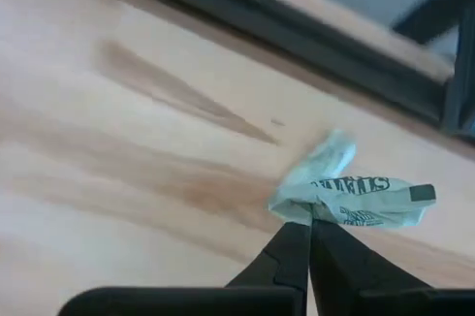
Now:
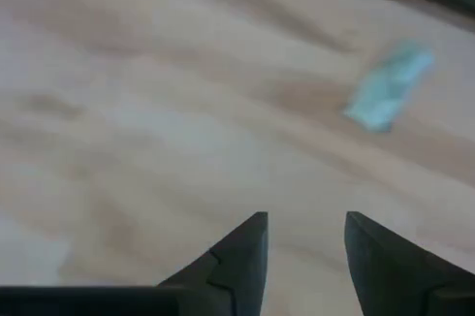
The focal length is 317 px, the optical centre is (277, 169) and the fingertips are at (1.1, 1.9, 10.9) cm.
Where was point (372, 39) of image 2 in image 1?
[301, 129]
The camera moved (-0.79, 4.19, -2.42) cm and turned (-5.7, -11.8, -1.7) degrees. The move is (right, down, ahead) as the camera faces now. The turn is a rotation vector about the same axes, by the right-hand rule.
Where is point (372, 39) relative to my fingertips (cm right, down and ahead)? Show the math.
In image 1: (301, 129)
Lens distortion: small
With the camera's turn undone = (301, 129) rotated by (5.7, 11.8, 1.7) degrees = (372, 96)
Disparity in y = 96 − 39 = 57 px
Pixels from centre = 96 − 169 = -73 px
Depth = (focal length × move down − pixels from centre × move ahead) ÷ disparity = (317 × 4.19 − (-73) × (-2.42)) ÷ 57 = (1328.23 − 176.66) ÷ 57 = 1151.57 ÷ 57 = 20.2 cm
Right of the camera = (x − centre x) × depth ÷ focal length = (372 − 277) × 20.2 ÷ 317 = 6.1 cm
Down from the camera = (y − centre y) × depth ÷ focal length = (39 − 169) × 20.2 ÷ 317 = -8.3 cm
Offset = (right, down, depth) − fingertips = (6.1, -8.3, 20.2) − (1.1, 1.9, 10.9) = (5.0, -10.2, 9.3) cm
Is that point where the fingertips would close? no
